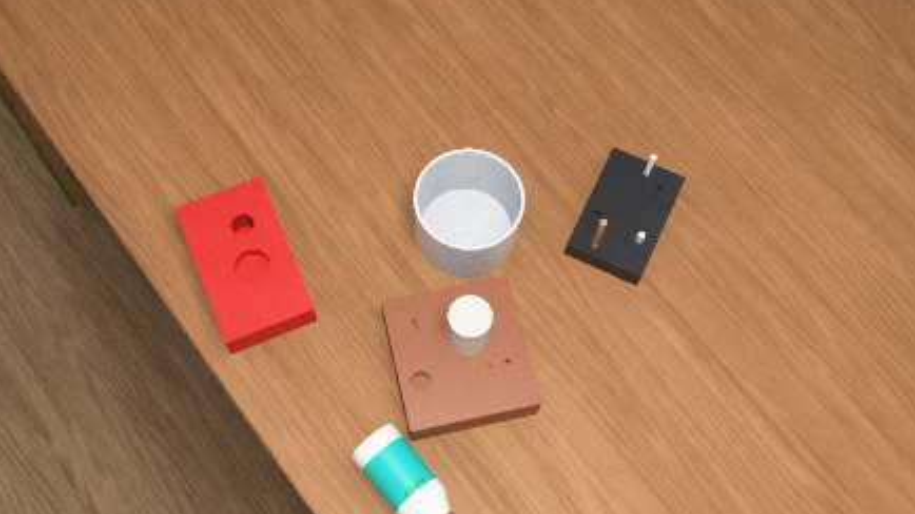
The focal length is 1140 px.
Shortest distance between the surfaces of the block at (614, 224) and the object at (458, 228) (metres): 0.05
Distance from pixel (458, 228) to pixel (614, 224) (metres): 0.15
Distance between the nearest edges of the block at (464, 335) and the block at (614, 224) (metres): 0.07
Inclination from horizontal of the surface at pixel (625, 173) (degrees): 0
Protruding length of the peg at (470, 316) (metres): 0.05
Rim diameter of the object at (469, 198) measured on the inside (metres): 0.09
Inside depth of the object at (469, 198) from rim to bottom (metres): 0.07
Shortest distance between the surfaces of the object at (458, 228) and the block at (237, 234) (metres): 0.12
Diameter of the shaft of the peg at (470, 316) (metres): 0.04
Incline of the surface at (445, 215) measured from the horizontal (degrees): 0
